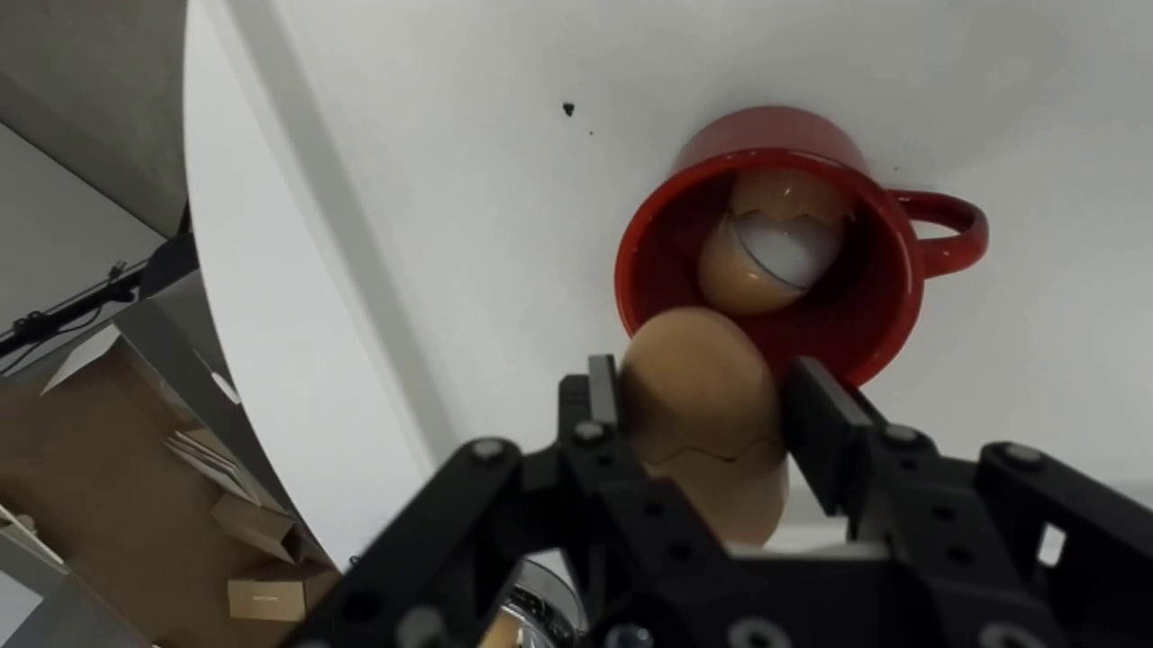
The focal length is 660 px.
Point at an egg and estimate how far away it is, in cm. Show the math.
Pixel: (775, 239)
Edge pixels: (719, 220), (825, 272)
Span in the image = sqrt((825 - 719)^2 + (272 - 220)^2) = 118 px
True span: about 4.2 cm
Distance from the camera = focal length * true span / span in the image = 660 * 4.2 / 118 = 23.5 cm
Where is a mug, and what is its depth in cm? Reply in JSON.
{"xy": [847, 327], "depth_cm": 23.8}
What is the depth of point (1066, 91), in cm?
25.0
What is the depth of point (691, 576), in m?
0.083
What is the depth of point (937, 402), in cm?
33.0
